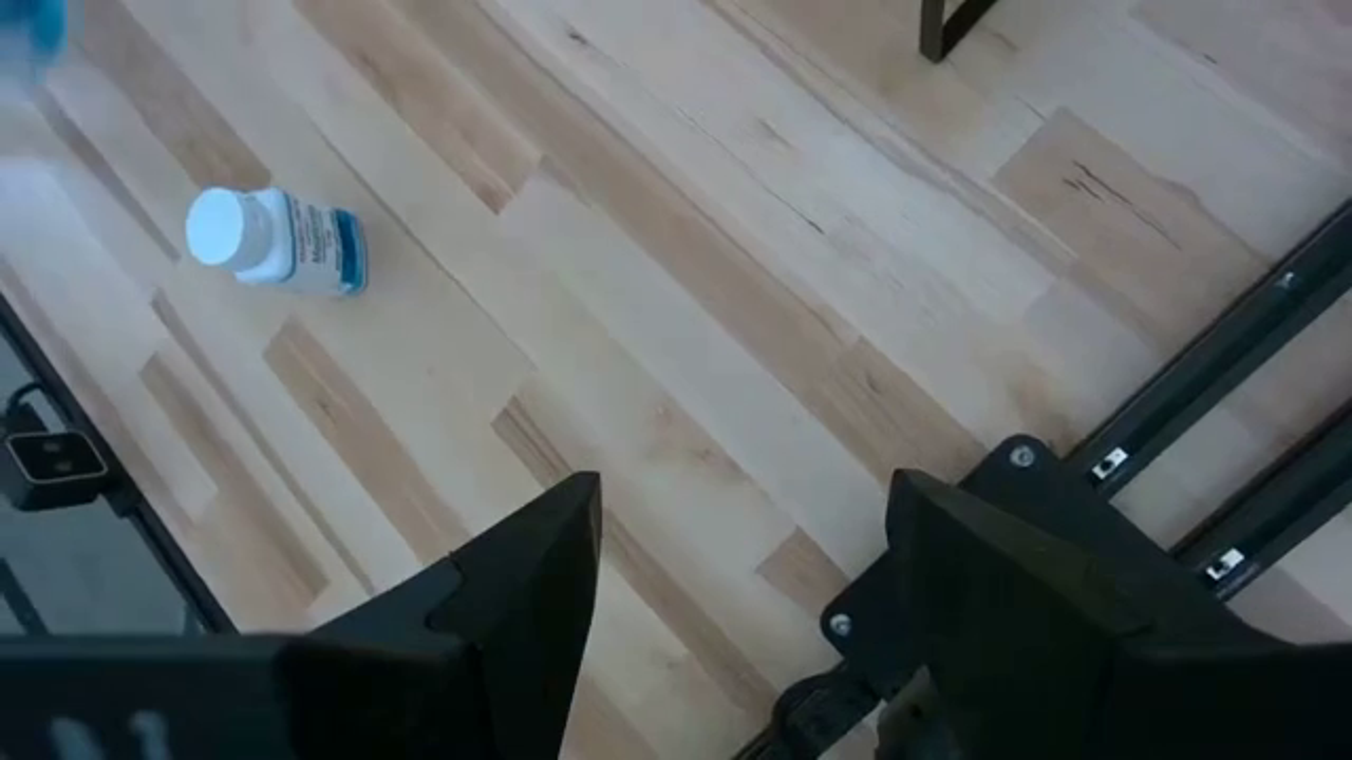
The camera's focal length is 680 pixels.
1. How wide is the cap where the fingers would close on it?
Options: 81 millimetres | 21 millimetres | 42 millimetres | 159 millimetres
42 millimetres
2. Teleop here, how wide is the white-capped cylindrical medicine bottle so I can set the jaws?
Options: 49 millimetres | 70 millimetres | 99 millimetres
49 millimetres
